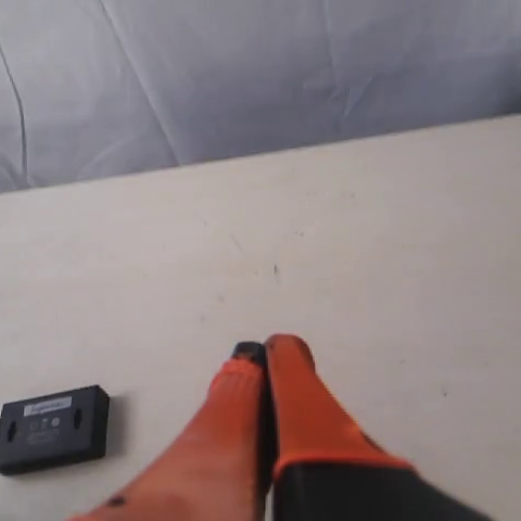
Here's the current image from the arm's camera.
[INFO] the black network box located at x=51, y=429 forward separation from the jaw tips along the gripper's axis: 9.7 in
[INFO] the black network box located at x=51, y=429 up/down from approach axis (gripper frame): down by 8.5 in
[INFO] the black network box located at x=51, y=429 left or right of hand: left
